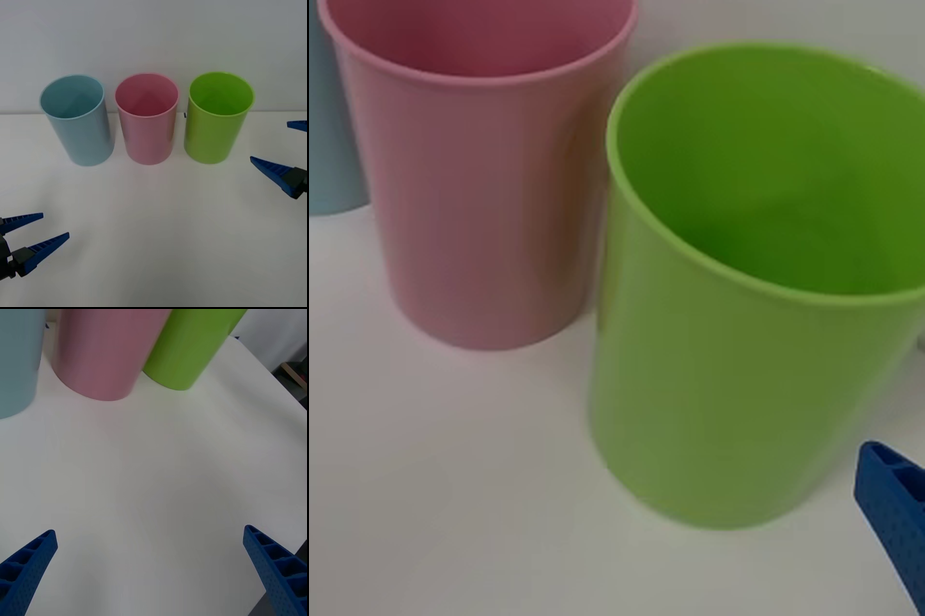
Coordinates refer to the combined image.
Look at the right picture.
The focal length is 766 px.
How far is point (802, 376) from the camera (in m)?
0.303
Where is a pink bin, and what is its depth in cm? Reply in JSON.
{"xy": [480, 136], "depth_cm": 37.7}
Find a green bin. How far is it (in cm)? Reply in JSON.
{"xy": [771, 291], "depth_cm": 26.7}
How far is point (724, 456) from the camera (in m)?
0.368
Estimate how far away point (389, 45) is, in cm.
46.3
